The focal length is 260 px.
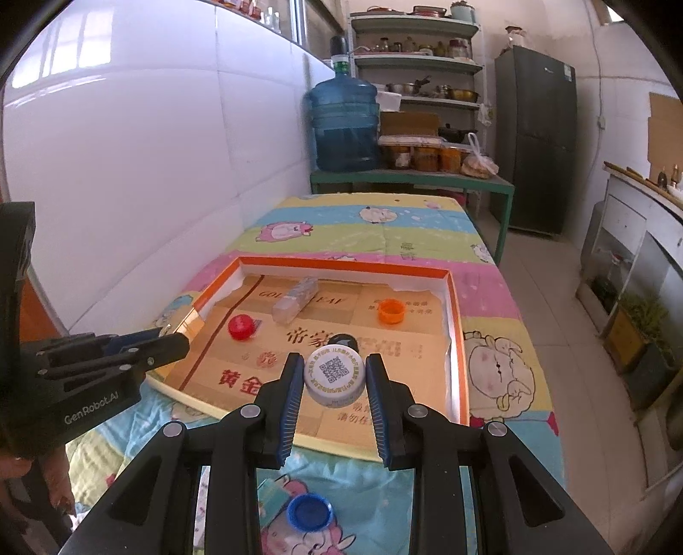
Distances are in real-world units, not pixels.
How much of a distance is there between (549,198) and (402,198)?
1691 mm

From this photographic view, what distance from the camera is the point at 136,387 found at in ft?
0.302

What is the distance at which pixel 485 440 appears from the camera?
2.40 inches

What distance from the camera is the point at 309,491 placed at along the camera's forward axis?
0.149 m

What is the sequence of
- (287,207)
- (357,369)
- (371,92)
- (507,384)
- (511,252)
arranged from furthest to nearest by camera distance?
1. (511,252)
2. (371,92)
3. (287,207)
4. (507,384)
5. (357,369)

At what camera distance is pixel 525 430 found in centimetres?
16.2

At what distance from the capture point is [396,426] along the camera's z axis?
7.4 centimetres

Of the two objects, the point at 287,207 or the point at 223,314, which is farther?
the point at 287,207

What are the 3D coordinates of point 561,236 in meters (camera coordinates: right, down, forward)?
(1.924, -0.477, 1.615)

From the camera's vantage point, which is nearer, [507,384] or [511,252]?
[507,384]

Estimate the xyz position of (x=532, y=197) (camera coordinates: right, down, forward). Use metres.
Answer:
(1.457, -0.705, 1.467)

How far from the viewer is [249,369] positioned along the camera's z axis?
9.55 inches

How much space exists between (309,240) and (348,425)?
0.357 metres

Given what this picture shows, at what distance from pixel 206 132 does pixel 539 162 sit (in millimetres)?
2024

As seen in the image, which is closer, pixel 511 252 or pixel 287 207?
pixel 287 207

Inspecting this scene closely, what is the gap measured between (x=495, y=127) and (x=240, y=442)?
2302 millimetres

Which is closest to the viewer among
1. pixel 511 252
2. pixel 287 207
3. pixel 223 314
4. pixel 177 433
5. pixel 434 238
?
pixel 177 433

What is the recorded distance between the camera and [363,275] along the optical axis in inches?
13.44

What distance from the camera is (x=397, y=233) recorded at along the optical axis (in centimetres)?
47.8

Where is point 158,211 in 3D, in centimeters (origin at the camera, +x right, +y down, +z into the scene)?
(-27.5, -12.4, 32.5)

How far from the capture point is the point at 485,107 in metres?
1.309

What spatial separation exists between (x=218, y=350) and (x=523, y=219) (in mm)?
2132

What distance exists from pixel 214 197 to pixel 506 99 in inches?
79.62
